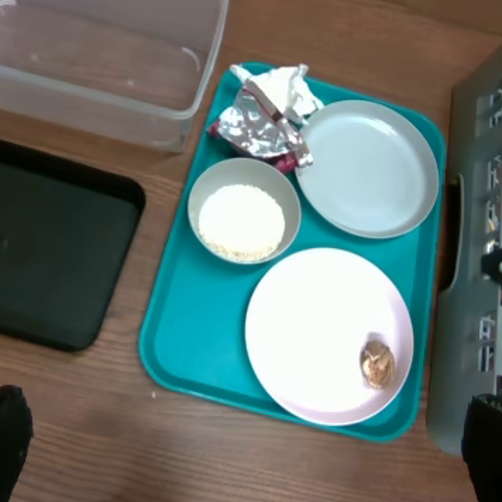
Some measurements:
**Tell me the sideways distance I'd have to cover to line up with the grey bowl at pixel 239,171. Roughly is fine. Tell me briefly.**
Probably 1 cm left.

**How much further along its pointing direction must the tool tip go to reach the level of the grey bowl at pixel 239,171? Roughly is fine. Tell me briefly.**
43 cm more.

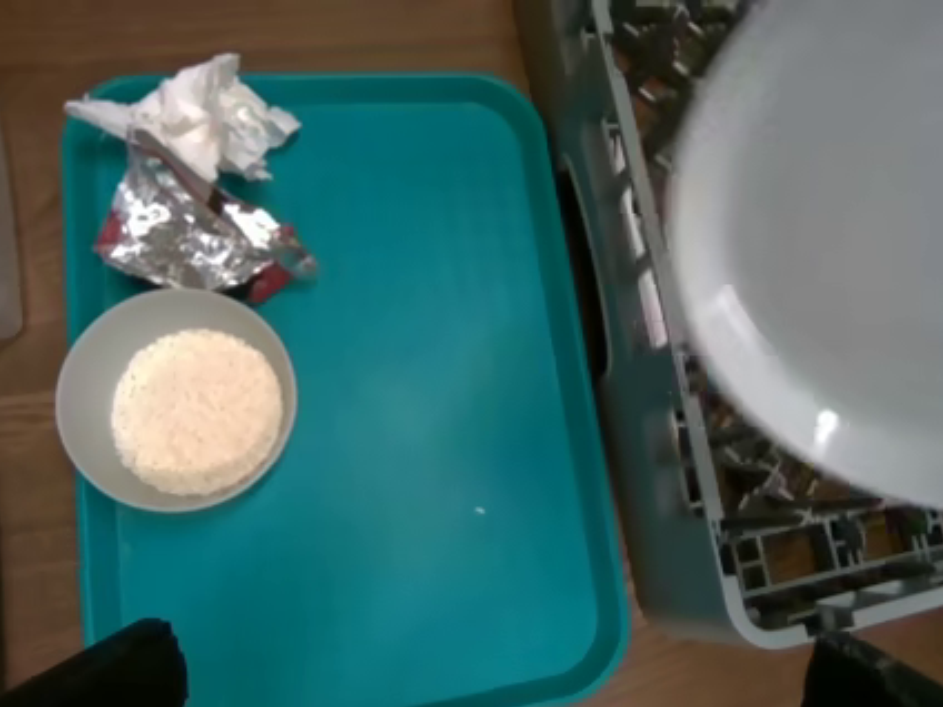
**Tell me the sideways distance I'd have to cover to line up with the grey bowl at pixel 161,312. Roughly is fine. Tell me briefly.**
Probably 18 cm left.

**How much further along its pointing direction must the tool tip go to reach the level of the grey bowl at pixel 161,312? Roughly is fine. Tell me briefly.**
31 cm more.

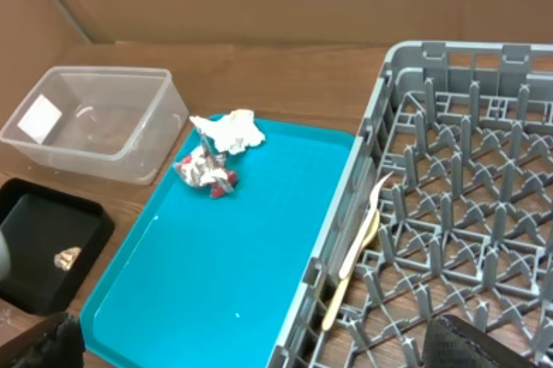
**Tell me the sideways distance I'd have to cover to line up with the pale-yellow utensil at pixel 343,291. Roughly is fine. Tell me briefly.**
Probably 10 cm right.

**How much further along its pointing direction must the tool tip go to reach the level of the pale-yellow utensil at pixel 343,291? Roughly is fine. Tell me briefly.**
34 cm more.

